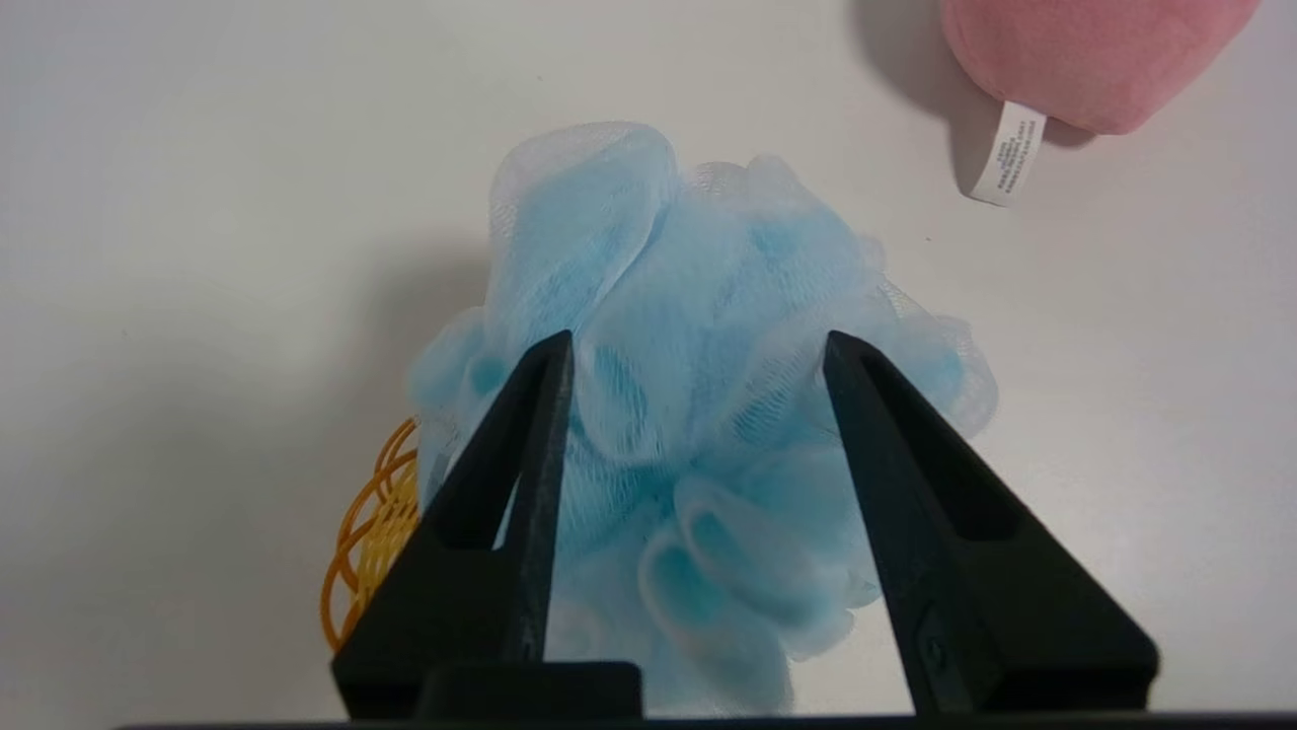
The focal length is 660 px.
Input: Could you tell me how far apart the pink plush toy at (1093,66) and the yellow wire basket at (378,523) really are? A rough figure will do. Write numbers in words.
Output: Thirty-one centimetres
